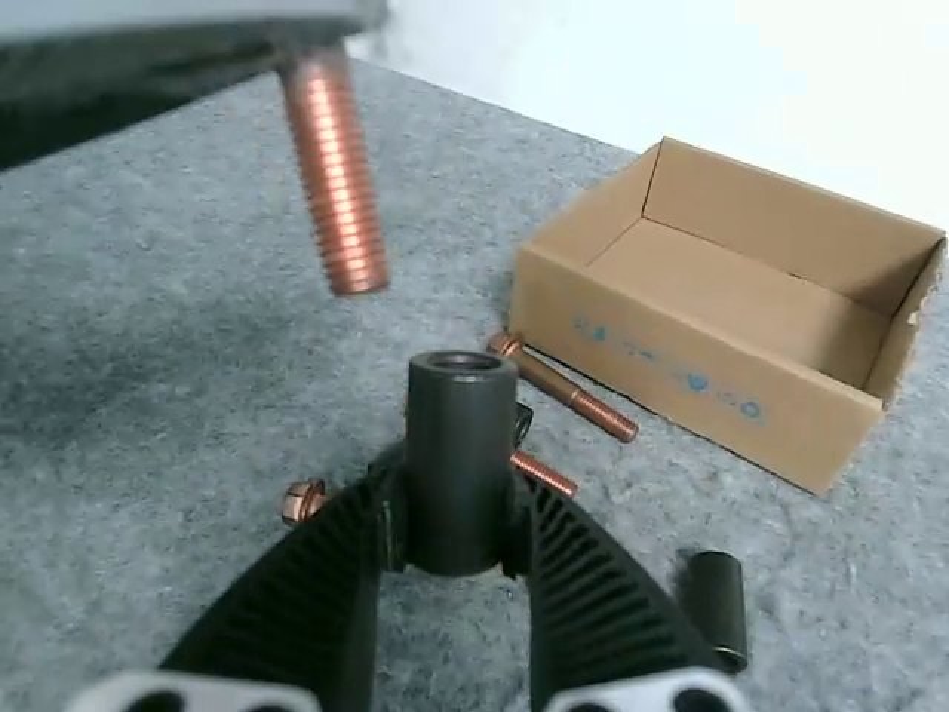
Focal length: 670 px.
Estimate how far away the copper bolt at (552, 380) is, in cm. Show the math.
Actual size ≈ 7.4 cm
Opposite edges: (494, 335), (629, 439)
Apparent size = √((629 − 494)² + (439 − 335)²) = 170 px
Depth = focal length × actual size / apparent size = 670 × 7.4 / 170 = 29.2 cm
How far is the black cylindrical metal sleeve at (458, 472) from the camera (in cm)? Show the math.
Actual size ≈ 3.9 cm
Opposite edges: (453, 575), (464, 351)
Apparent size = √((464 − 453)² + (575 − 351)²) = 224 px
Depth = focal length × actual size / apparent size = 670 × 3.9 / 224 = 11.7 cm
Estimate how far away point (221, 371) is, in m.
0.287
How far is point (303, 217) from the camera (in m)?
0.379
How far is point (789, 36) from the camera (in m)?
0.384
